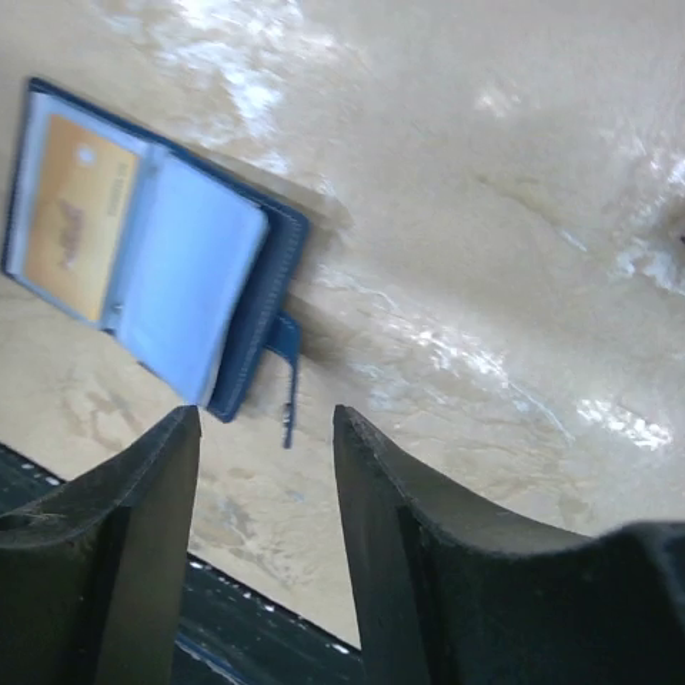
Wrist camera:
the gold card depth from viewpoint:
253 millimetres
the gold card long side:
84 millimetres
